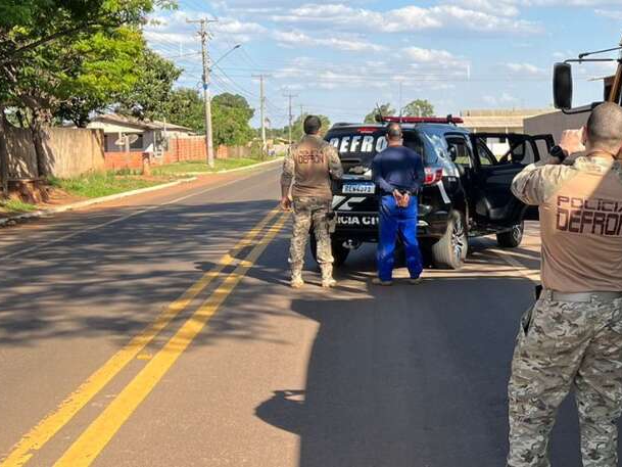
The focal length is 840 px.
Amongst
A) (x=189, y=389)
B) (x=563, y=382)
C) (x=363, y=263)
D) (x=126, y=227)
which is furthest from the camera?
(x=126, y=227)

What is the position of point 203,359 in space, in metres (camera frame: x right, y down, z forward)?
(-0.81, 0.95, 6.33)

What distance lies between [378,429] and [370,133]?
5779mm

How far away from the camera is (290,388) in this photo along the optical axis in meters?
5.55

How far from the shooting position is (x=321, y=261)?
30.4ft

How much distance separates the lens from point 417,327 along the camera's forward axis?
7.28m

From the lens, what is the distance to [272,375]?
5.87m

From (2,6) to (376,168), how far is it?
29.5 feet

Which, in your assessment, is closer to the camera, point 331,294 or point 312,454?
point 312,454

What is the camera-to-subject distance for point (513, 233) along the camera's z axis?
1237 centimetres

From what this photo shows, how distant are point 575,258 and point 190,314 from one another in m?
5.01

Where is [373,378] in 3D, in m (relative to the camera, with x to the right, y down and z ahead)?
(0.43, 1.00, 5.76)

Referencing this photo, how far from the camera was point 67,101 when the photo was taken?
32595mm

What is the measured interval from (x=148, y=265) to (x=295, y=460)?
23.7 feet

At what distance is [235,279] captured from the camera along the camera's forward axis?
9.87 m

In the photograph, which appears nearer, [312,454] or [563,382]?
[563,382]

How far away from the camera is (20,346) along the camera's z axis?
680 cm

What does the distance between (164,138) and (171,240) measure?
50228 mm

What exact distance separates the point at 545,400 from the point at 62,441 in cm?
261

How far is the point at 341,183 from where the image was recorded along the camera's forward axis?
390 inches

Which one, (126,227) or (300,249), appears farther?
(126,227)

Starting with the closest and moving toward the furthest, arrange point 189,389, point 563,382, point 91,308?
point 563,382, point 189,389, point 91,308

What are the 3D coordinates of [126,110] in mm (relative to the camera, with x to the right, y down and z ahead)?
(-13425, -8902, 61029)
